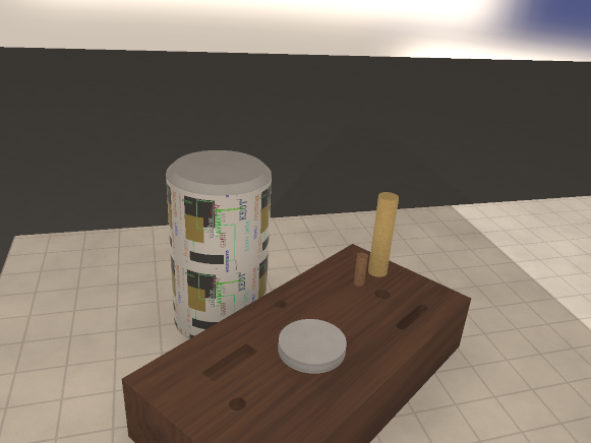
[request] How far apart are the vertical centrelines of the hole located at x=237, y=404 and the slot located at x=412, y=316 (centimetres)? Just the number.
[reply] 13.1
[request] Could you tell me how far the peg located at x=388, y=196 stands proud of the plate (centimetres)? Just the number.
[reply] 6.1
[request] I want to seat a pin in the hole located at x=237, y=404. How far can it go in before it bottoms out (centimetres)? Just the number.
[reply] 0.5
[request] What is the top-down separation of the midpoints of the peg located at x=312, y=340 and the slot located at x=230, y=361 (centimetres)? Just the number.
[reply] 4.7
